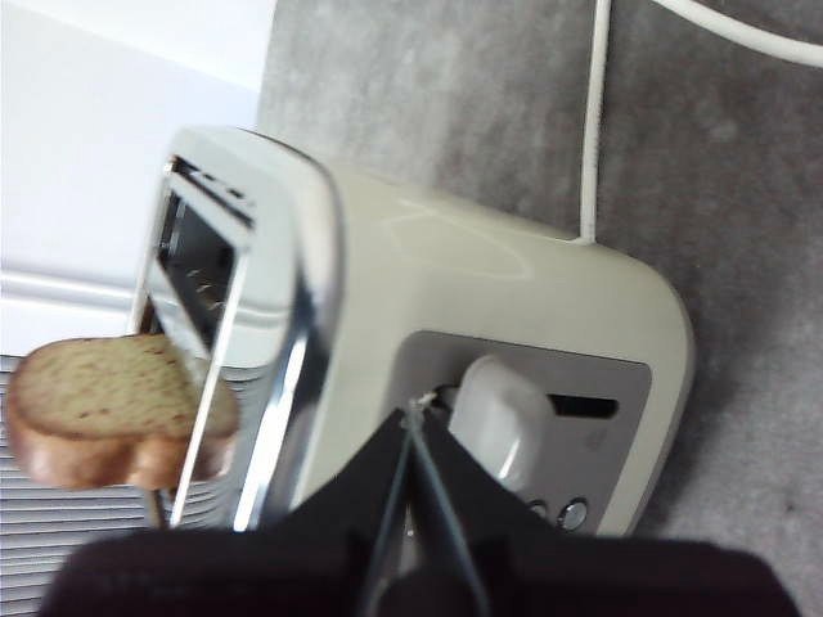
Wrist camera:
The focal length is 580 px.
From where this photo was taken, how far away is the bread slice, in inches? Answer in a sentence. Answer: The camera is 8 inches from the bread slice.
